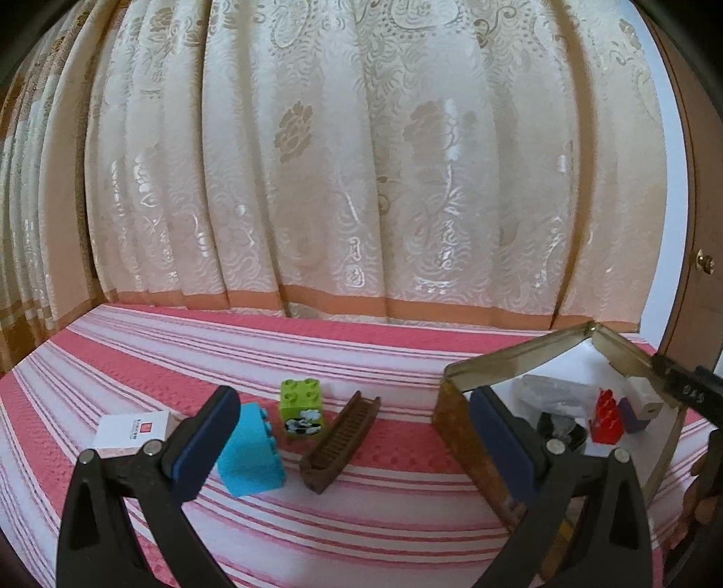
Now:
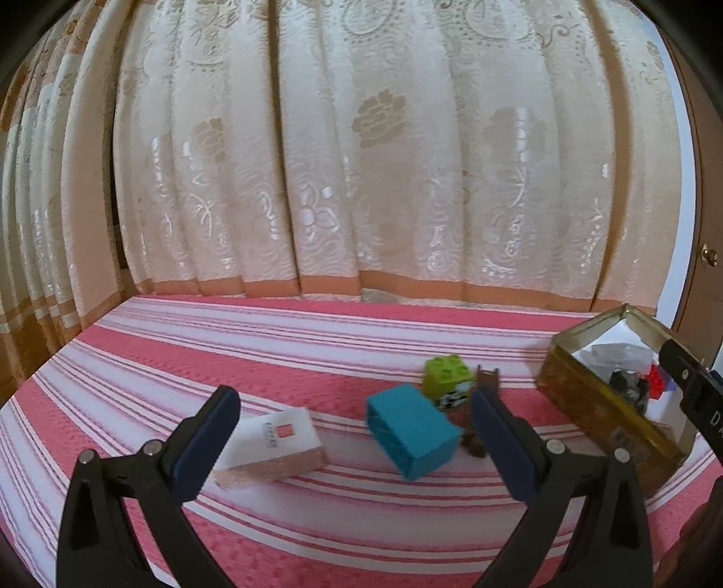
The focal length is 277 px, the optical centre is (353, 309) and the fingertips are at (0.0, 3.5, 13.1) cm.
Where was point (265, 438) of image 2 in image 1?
[131, 431]
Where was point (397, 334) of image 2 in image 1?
[300, 351]
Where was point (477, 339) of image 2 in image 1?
[383, 360]
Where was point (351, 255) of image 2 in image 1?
[268, 271]
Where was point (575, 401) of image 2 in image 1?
[464, 449]
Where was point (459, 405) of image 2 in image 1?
[315, 433]
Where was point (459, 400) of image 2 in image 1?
[312, 427]
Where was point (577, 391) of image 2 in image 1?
[467, 436]
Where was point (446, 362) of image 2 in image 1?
[300, 385]
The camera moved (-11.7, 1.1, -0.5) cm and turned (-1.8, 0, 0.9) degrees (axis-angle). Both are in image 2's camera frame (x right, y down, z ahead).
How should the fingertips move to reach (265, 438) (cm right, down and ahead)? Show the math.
Match in image 1: (131, 431)
Lens distortion: too large to triangulate
Depth: about 16.0 cm
Right of the camera: about -5.7 cm
Down from the camera: about 8.5 cm
From the fingertips = (right, down, depth) - fingertips = (-5.7, 8.5, 16.0) - (0.0, 3.5, 13.1) = (-5.7, 5.0, 2.9) cm
Between the fingers? no
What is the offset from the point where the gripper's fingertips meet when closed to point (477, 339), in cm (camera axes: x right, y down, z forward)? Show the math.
Match in image 1: (383, 360)
Lens distortion: too large to triangulate
Depth: about 31.4 cm
Right of the camera: about 15.2 cm
Down from the camera: about 3.7 cm
From the fingertips = (right, down, depth) - fingertips = (15.2, 3.7, 31.4) - (0.0, 3.5, 13.1) = (15.2, 0.2, 18.3) cm
Between the fingers? no
